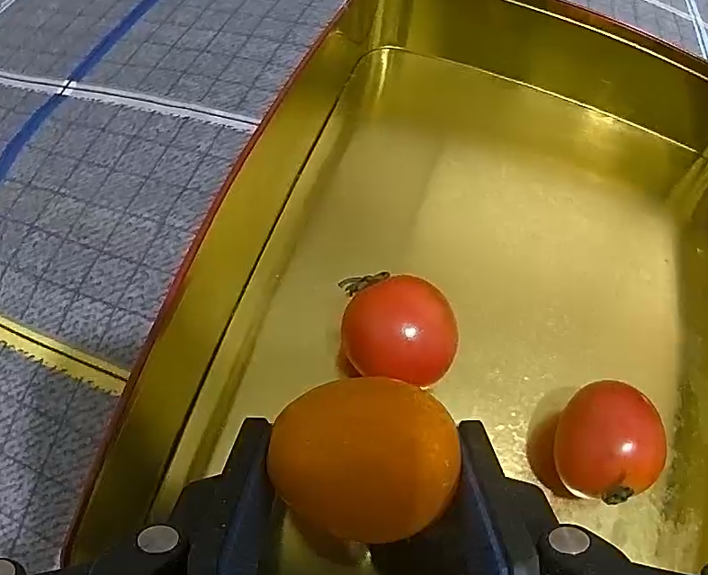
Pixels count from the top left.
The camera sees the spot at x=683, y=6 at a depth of 12 inches.
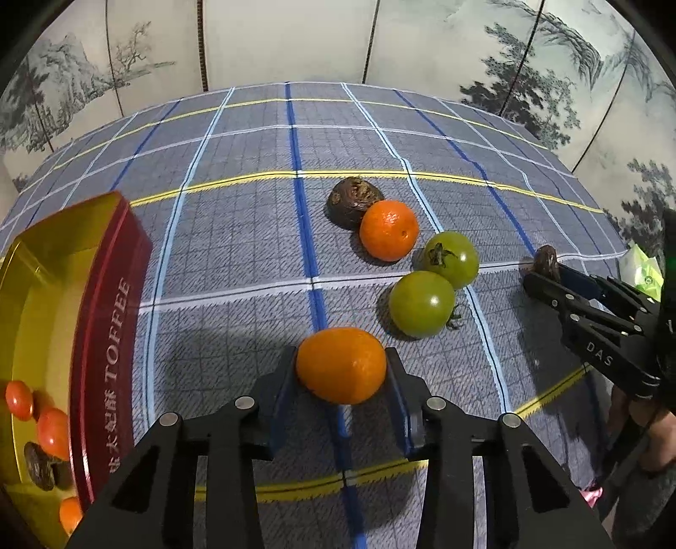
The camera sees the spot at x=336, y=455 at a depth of 4 inches.
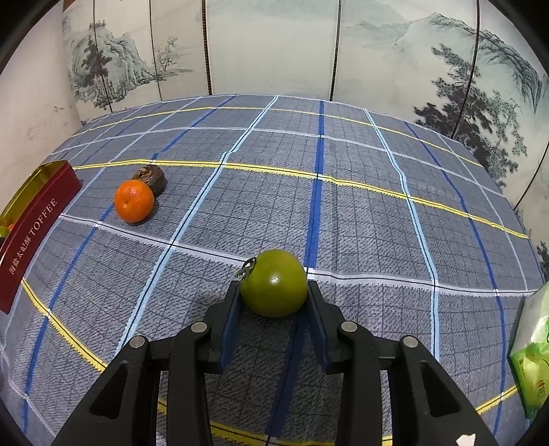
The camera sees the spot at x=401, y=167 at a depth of 9 inches.
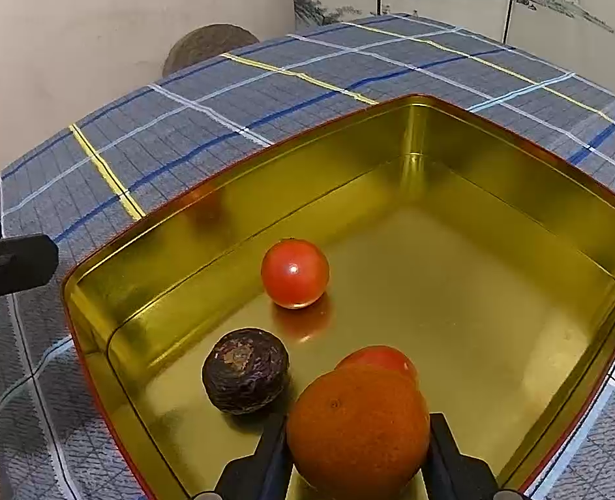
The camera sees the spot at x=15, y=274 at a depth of 4 inches.
